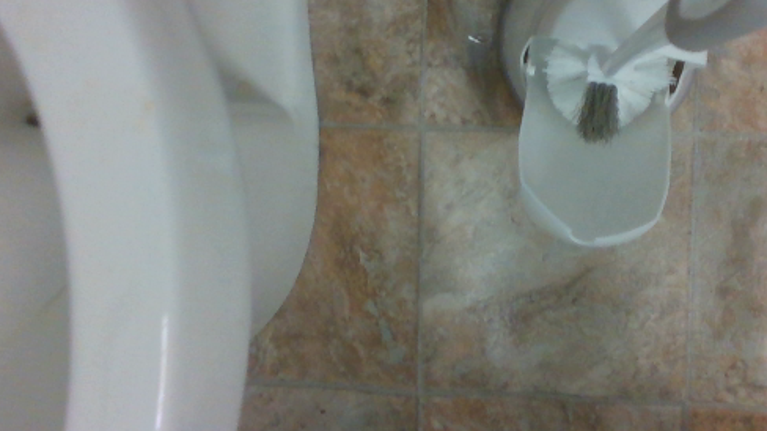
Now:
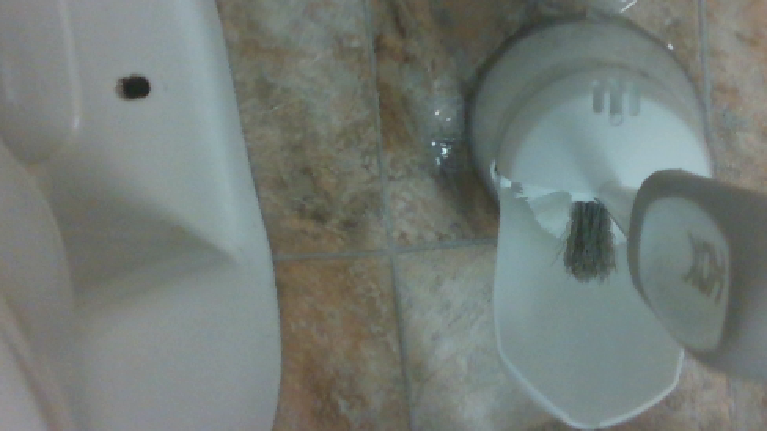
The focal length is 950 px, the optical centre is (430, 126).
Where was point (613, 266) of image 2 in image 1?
[617, 131]
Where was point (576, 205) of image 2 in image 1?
[590, 84]
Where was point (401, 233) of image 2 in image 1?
[431, 114]
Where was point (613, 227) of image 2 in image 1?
[619, 102]
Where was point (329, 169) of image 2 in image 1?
[377, 52]
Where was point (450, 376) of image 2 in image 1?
[456, 241]
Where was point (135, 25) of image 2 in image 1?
out of view
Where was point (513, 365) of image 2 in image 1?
[532, 189]
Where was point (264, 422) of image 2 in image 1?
[294, 261]
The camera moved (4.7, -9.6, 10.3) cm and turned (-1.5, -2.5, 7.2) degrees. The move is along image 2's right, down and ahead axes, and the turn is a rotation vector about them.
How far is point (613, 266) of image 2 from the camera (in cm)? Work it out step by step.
Match in image 1: (617, 131)
Lens distortion: small
Without the rotation = (617, 131) rotated by (1.5, 2.5, -7.2) degrees = (658, 80)
Parallax in y = 80 - 266 = -186 px
Pixels from centre = 80 - 126 = -46 px
Depth = (focal length * move down - pixels from centre * move ahead) / parallax = (950 * (-9.6) - (-46) * 10.3) / (-186) = (-9120 - (-473.8)) / (-186) = -8646.2 / (-186) = 46.5 cm
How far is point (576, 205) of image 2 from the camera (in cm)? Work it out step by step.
Match in image 1: (590, 84)
Lens distortion: small
Without the rotation = (590, 84) rotated by (1.5, 2.5, -7.2) degrees = (625, 36)
Parallax in y = 36 - 205 = -169 px
Pixels from centre = 36 - 126 = -90 px
Depth = (focal length * move down - pixels from centre * move ahead) / parallax = (950 * (-9.6) - (-90) * 10.3) / (-169) = (-9120 - (-927)) / (-169) = -8193 / (-169) = 48.5 cm
